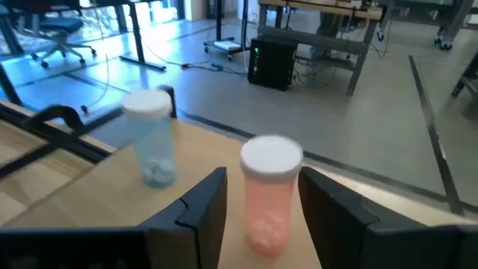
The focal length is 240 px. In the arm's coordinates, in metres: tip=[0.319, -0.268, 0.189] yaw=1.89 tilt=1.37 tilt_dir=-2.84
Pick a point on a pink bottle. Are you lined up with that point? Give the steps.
Pink bottle: pixel (270, 190)
Where the gripper would land if lowered vertically: (267, 176)
Gap right in the image ≈ 0.001 m
Gap up in the image ≈ -0.011 m
Image right, in the arm's axes = (cos(yaw), sin(yaw)) = (cos(1.89), sin(1.89)) = (-0.314, 0.949)
Image up, in the arm's axes = (-sin(yaw), cos(yaw)) = (-0.949, -0.314)
Move = gap right × image right + gap up × image up = 0.001 × (-0.314, 0.949) + (-0.011) × (-0.949, -0.314) = (0.010, 0.004) m
New position = tip + move = (0.319, -0.268) + (0.010, 0.004) = (0.329, -0.264) m
Length of the move = √(0.010² + 0.004²) = 0.011 m
Lined up (within 0.02 m)? 0.011 < 0.02, so yes
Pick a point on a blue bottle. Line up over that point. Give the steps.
Blue bottle: pixel (151, 142)
Where the gripper would land if lowered vertically: (267, 176)
Gap right in the image ≈ -0.065 m
Gap up in the image ≈ 0.038 m
Image right, in the arm's axes = (cos(yaw), sin(yaw)) = (cos(1.89), sin(1.89)) = (-0.314, 0.949)
Image up, in the arm's axes = (-sin(yaw), cos(yaw)) = (-0.949, -0.314)
Move = gap right × image right + gap up × image up = -0.065 × (-0.314, 0.949) + 0.038 × (-0.949, -0.314) = (-0.016, -0.074) m
New position = tip + move = (0.319, -0.268) + (-0.016, -0.074) = (0.303, -0.342) m
Length of the move = √((-0.016)² + (-0.074)²) = 0.076 m
Lined up before the move (within 0.02 m)? 0.076 ≥ 0.02, so no
